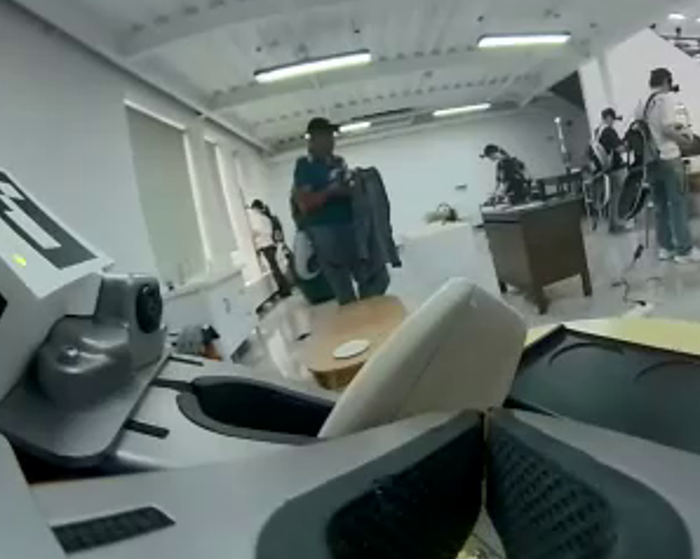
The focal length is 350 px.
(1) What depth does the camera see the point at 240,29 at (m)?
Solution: 2.93
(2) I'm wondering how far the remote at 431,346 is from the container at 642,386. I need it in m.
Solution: 0.28
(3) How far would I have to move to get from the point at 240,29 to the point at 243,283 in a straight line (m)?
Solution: 2.43
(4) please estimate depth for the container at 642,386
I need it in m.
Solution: 0.26
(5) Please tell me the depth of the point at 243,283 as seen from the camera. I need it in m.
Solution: 3.92
